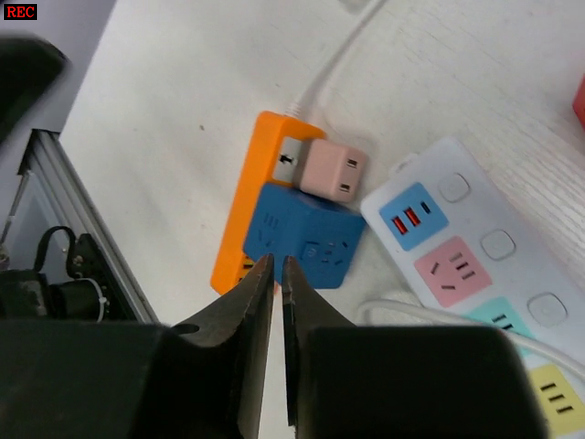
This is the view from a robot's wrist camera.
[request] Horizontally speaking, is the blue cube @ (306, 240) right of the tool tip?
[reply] Yes
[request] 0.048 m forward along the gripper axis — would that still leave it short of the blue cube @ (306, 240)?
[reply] Yes
